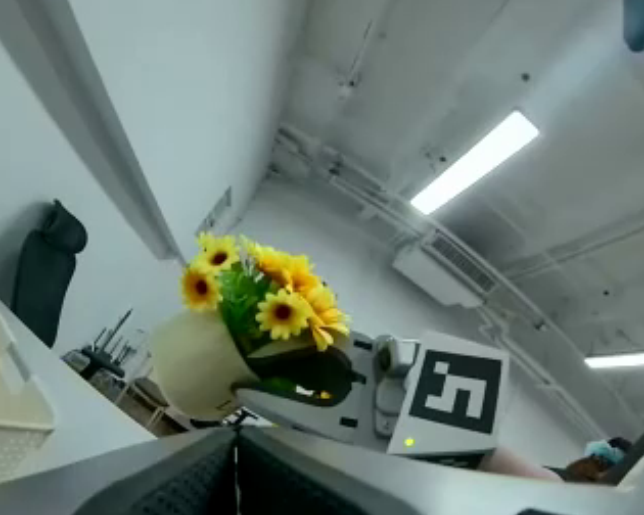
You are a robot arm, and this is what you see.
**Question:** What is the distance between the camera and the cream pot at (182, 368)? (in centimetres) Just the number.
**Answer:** 22.3

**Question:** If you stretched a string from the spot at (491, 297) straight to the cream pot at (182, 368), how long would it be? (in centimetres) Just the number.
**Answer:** 387.4

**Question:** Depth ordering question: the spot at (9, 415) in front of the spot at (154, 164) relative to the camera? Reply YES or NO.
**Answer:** YES

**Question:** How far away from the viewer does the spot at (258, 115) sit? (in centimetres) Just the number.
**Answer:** 215.9

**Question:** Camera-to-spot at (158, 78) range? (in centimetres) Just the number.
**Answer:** 95.0

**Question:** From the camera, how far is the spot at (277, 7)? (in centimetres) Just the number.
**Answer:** 142.0

